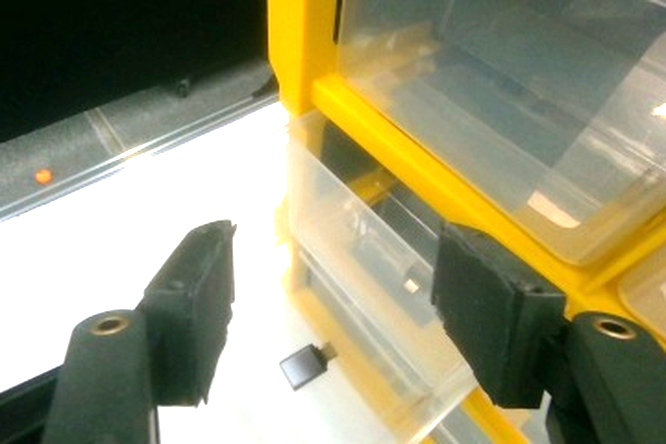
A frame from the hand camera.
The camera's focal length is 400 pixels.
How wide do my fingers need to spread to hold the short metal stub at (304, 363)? Approximately 1.4 centimetres.
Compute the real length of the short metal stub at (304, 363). around 2.5 centimetres
